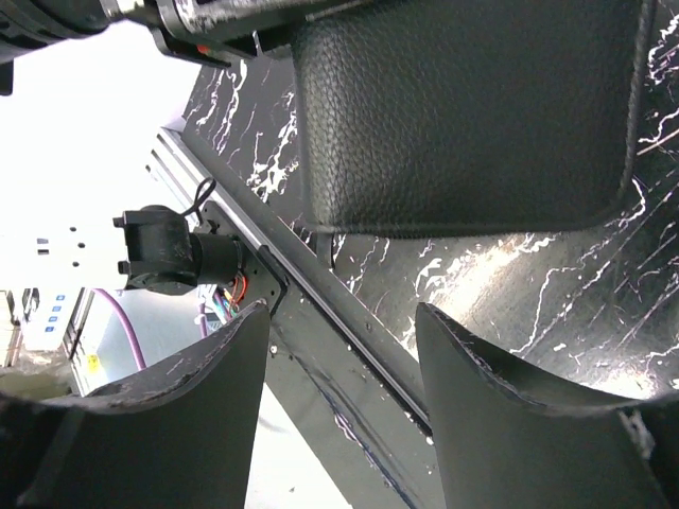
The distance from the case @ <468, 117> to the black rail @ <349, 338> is 0.32 meters.
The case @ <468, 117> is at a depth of 0.12 meters.
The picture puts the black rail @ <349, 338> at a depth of 0.42 meters.
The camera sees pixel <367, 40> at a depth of 0.12 meters.
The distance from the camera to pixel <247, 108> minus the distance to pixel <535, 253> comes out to 0.23 meters.
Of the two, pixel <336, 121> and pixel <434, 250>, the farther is pixel <434, 250>.
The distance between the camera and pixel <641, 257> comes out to 0.27 meters.
